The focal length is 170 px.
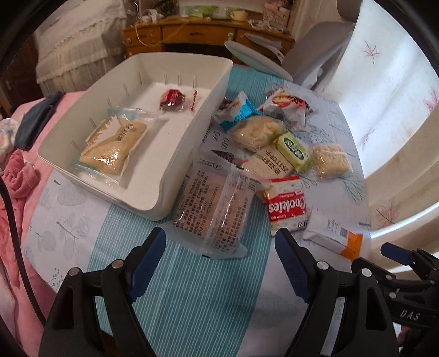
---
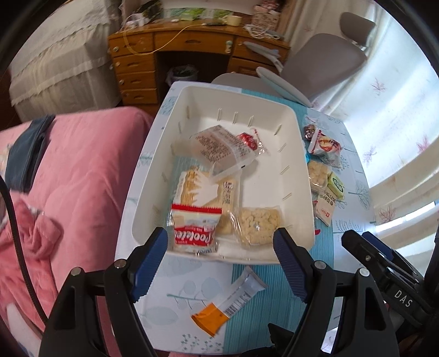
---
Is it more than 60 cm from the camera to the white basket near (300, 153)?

no

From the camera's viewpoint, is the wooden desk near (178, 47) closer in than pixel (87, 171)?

no

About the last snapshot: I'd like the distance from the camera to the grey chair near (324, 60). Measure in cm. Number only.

47

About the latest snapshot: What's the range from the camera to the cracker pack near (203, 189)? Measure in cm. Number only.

27

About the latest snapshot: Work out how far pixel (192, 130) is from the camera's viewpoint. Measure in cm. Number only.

36

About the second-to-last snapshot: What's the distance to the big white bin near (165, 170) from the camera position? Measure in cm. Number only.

14

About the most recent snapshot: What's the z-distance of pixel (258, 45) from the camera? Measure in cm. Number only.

70

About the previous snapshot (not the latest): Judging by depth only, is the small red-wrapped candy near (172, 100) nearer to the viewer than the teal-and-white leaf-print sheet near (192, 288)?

no

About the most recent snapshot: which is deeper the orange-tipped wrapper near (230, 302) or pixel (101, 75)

pixel (101, 75)

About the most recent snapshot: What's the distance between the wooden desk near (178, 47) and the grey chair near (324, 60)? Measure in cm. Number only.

81

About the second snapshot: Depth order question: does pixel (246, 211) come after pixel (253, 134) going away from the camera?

no

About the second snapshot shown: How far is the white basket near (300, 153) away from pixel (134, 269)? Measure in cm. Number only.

30

